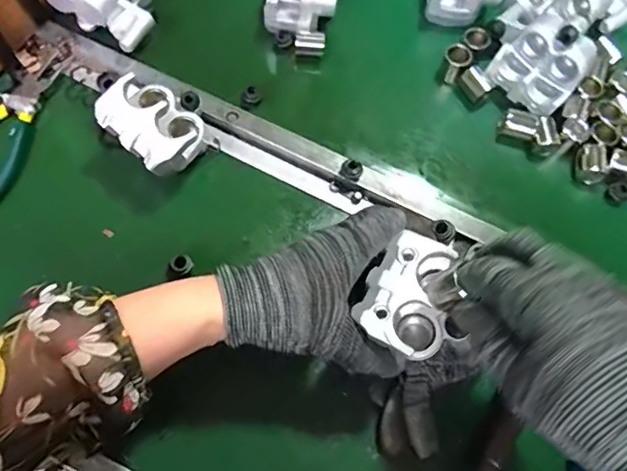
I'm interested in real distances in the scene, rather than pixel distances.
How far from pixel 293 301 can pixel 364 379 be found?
0.115m

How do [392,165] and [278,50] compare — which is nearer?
[392,165]

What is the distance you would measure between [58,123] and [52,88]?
35 millimetres

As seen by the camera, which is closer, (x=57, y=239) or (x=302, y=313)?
(x=302, y=313)

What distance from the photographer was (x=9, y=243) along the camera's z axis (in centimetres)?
43.4

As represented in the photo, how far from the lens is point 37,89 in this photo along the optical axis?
44.6cm

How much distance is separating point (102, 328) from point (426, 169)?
0.972ft

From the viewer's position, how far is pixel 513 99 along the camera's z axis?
460 millimetres

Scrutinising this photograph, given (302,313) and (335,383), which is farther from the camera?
(335,383)

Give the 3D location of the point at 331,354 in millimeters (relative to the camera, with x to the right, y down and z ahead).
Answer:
(11, 72, 302)

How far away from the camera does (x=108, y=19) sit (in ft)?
1.458

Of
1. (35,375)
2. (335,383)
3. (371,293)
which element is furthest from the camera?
(335,383)

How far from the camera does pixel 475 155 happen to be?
1.479 ft

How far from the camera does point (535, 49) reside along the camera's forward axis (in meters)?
0.459

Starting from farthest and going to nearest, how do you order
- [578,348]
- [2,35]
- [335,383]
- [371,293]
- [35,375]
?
[2,35] > [335,383] > [371,293] > [35,375] > [578,348]

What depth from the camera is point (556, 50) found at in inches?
17.55

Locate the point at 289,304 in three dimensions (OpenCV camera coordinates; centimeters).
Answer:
(-1.4, 4.1, 29.3)

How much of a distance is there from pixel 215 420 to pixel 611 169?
15.60 inches

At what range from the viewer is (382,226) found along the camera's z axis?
31.7cm

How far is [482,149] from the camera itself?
454 millimetres

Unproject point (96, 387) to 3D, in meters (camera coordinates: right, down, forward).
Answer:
(-0.115, 0.081, 0.264)

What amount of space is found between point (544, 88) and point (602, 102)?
5.2 centimetres

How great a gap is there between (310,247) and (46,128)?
0.289 meters
